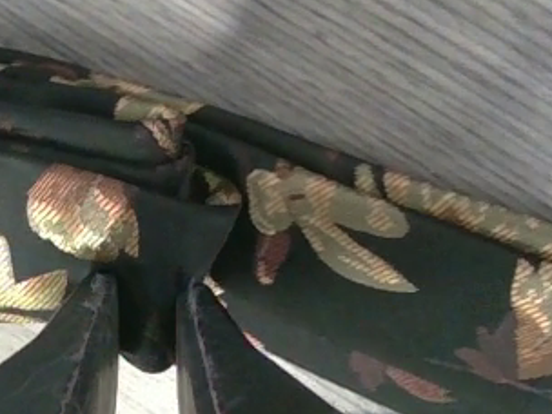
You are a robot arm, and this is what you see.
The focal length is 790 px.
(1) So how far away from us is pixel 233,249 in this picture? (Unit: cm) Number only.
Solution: 14.3
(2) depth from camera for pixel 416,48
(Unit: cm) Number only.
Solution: 13.1
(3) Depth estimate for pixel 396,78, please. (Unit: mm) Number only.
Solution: 135
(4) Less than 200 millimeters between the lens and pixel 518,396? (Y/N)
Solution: Y.
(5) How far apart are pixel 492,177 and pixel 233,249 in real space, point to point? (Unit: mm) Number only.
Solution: 46
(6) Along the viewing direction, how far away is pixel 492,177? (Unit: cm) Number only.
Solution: 13.9
